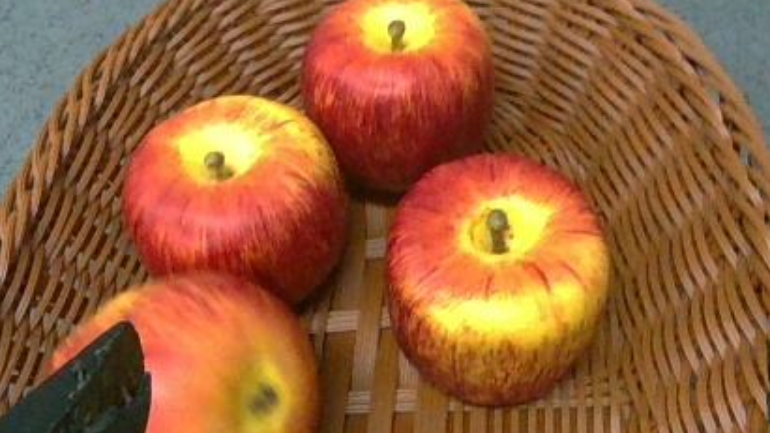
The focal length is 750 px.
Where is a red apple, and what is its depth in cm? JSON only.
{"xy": [235, 188], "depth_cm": 22.8}
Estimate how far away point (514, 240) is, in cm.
21.6
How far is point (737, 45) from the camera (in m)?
0.360
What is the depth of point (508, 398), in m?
0.227
